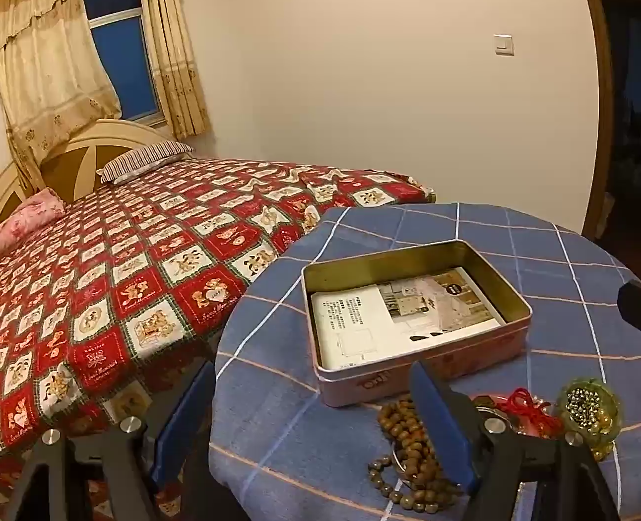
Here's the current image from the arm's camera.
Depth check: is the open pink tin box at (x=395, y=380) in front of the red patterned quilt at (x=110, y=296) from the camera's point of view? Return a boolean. True
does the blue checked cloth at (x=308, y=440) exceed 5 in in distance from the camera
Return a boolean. True
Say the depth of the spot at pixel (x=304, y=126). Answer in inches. The spot at pixel (x=304, y=126) sits about 78.1 in away.
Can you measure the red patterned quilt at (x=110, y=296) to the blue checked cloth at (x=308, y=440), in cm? Roughly 40.5 cm.
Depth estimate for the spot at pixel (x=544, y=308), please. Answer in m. The camera is 0.281 m from the spot at pixel (x=544, y=308).
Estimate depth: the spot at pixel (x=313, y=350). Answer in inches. The spot at pixel (x=313, y=350) sits about 9.0 in away.
